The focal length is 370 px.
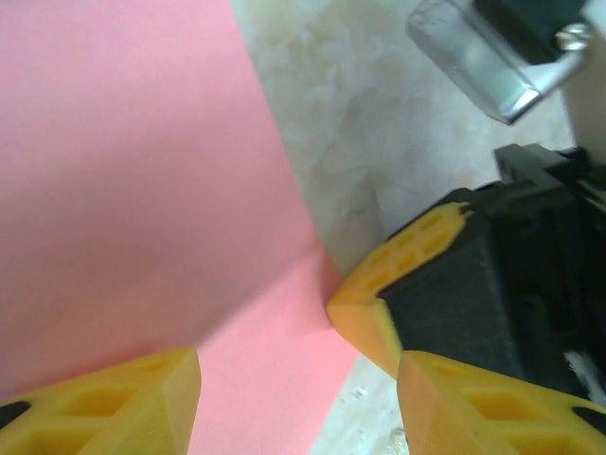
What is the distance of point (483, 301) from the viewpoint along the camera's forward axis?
10.0 cm

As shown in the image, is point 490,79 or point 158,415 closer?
point 158,415

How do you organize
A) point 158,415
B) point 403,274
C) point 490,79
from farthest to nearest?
point 403,274 → point 490,79 → point 158,415

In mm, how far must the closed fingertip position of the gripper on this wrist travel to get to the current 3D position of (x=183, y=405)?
29

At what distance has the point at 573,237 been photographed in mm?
93

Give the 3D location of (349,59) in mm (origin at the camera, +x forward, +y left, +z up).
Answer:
(153, -22, 71)

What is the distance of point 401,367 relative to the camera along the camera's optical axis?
0.09 m

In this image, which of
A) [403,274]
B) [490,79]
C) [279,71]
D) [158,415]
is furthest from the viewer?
[279,71]

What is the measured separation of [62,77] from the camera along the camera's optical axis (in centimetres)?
9.3

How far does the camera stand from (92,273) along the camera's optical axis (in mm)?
99

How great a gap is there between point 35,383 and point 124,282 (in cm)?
3.2

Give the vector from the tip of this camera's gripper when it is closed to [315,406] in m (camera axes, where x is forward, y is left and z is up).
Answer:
(0.055, -0.007, -0.036)

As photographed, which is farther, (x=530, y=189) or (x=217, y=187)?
(x=217, y=187)

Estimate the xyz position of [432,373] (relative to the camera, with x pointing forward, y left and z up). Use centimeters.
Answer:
(7.6, -2.8, -2.9)

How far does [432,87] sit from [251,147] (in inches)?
4.50

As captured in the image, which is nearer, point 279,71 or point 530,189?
point 530,189

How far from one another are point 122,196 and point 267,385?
0.08 meters

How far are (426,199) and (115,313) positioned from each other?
5.90 inches

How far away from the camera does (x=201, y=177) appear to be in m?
0.12

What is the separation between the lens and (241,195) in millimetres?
125

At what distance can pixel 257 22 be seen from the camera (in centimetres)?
12.6

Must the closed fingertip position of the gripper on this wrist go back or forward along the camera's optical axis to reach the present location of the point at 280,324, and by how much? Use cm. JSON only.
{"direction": "forward", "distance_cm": 4.3}

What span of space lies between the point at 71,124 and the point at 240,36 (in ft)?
0.20

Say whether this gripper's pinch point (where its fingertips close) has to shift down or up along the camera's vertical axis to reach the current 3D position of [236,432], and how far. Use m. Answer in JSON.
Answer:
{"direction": "down", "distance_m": 0.035}

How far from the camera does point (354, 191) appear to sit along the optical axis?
158 mm

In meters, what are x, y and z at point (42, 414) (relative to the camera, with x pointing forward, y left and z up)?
(0.060, 0.042, -0.030)

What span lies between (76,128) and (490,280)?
0.12m
